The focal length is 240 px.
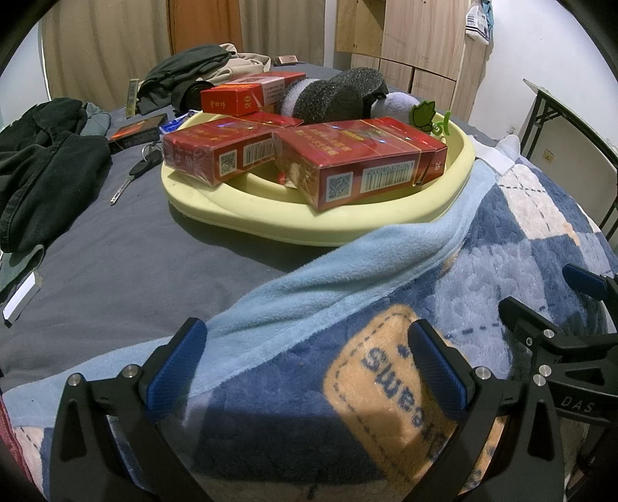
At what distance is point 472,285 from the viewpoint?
0.373 ft

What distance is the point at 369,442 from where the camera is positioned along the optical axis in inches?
2.77

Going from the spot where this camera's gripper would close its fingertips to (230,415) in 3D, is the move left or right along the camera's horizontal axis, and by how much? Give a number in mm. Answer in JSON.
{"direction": "left", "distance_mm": 30}

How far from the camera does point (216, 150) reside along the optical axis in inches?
4.05

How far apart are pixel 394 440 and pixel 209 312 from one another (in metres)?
0.104

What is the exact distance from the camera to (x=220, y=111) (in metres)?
0.147

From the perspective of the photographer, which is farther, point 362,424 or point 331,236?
point 331,236

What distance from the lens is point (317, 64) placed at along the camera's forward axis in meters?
1.611

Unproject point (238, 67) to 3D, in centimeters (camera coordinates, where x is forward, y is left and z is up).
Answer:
(35.1, 13.7, 37.7)

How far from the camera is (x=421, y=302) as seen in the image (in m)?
0.108

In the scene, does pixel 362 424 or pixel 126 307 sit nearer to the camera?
pixel 362 424

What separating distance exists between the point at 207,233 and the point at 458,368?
0.149 metres

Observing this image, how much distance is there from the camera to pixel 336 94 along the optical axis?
139mm

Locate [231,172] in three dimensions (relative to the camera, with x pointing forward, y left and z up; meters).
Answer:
(0.116, 0.039, 0.044)

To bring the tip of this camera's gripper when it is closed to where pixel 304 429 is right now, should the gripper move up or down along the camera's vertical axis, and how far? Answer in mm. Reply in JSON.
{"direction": "down", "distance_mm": 32}

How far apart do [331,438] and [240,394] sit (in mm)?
40

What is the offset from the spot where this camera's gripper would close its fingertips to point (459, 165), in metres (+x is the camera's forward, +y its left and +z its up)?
(0.019, -0.121, 0.106)

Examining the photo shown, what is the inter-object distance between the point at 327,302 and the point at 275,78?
0.567 ft

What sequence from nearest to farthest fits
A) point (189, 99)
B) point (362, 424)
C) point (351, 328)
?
point (362, 424), point (351, 328), point (189, 99)

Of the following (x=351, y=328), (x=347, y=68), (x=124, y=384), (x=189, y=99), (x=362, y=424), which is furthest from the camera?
(x=347, y=68)

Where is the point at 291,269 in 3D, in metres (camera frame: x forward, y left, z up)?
(0.124, 0.008, -0.007)

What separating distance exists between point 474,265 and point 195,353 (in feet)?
0.524

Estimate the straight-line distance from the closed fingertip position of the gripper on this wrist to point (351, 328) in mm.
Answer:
38

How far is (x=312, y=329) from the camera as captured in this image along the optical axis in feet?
0.311

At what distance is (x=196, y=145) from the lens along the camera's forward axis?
105mm

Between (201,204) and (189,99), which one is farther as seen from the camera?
(189,99)

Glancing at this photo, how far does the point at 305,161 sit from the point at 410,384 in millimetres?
106
